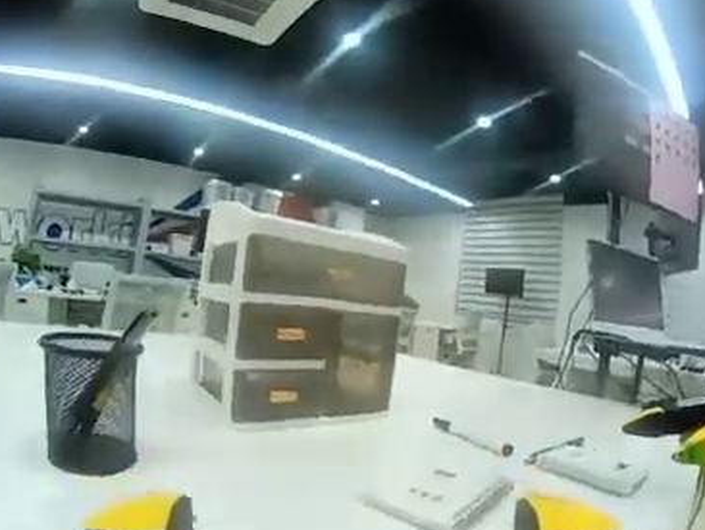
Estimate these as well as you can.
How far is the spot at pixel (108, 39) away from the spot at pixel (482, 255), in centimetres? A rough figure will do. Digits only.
515
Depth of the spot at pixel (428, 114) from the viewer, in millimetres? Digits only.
3702
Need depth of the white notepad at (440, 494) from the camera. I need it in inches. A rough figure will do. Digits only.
11
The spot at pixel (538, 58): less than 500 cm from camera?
Yep.
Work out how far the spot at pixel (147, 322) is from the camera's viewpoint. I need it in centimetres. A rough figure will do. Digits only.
28
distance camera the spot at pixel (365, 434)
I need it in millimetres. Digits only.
433
